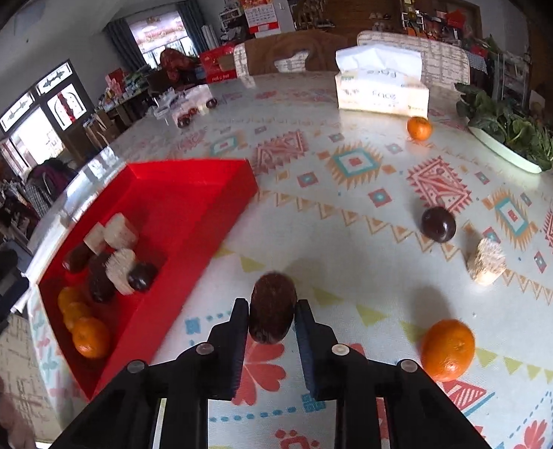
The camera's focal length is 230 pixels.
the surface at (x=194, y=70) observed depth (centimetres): 280.6
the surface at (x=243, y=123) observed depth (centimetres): 34.7
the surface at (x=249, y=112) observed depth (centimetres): 38.0
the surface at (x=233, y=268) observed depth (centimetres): 16.9
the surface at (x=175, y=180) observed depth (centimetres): 26.8
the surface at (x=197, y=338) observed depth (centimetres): 13.6
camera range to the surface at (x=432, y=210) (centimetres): 13.8
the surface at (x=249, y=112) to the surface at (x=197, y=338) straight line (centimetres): 37.2
